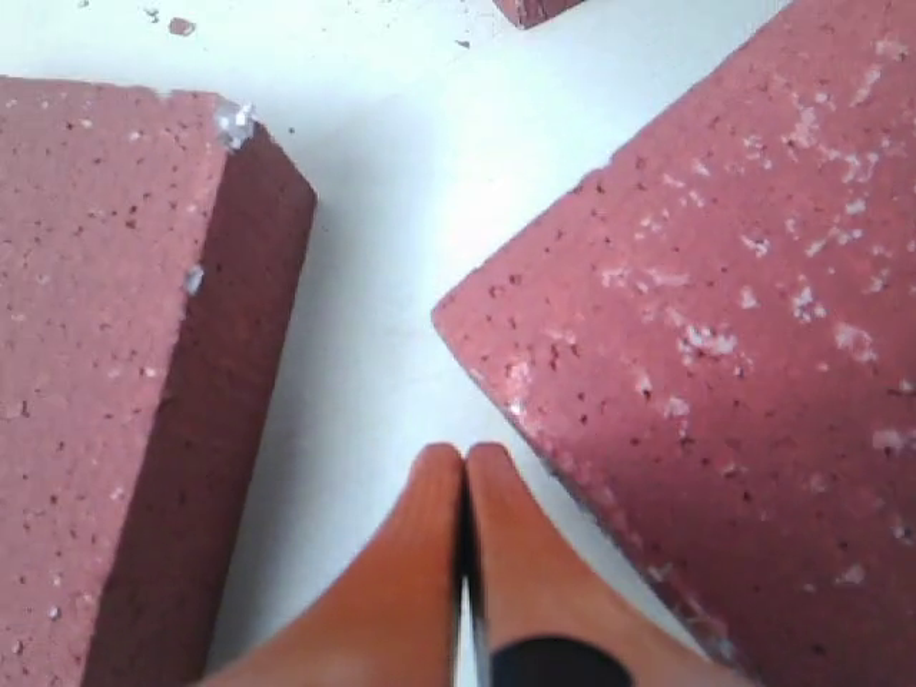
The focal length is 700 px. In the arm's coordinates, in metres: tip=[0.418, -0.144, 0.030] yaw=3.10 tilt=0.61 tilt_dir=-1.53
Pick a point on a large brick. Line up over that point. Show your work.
Large brick: pixel (153, 242)
Going straight down, the gripper lands at: (465, 499)
Gap right in the picture ≈ -0.060 m
Gap up in the picture ≈ 0.048 m
Picture right, in the arm's axes = (cos(yaw), sin(yaw)) = (cos(3.10), sin(3.10)) = (-0.999, 0.042)
Picture up, in the arm's axes = (-sin(yaw), cos(yaw)) = (-0.042, -0.999)
Move = gap right · picture right + gap up · picture up = -0.060 · (-0.999, 0.042) + 0.048 · (-0.042, -0.999) = (0.058, -0.050) m
New position = tip + move = (0.418, -0.144) + (0.058, -0.050) = (0.476, -0.194) m
Length of the move = √(0.058² + (-0.050)²) = 0.077 m
Already lined up (within 0.02 m)? 0.077 ≥ 0.02, so no
